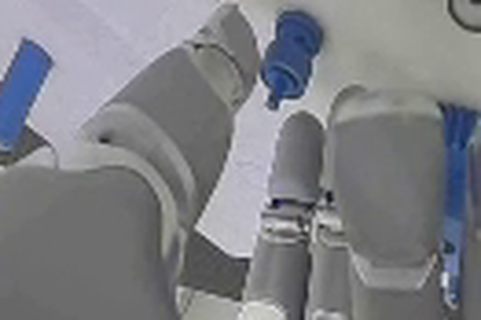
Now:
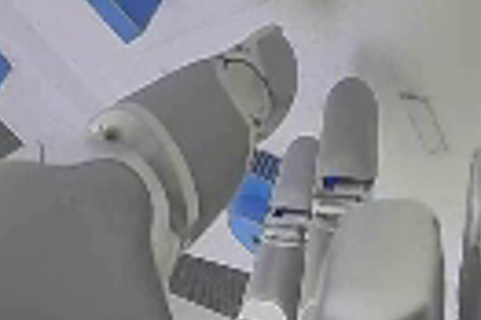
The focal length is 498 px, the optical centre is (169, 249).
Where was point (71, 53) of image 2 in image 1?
[135, 20]
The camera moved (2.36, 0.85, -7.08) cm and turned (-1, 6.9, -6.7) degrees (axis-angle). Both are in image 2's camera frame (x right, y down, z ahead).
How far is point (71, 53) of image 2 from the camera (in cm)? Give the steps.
Same point in image 1: (135, 20)
Lens distortion: too large to triangulate
Depth by eye ~ 22.9 cm
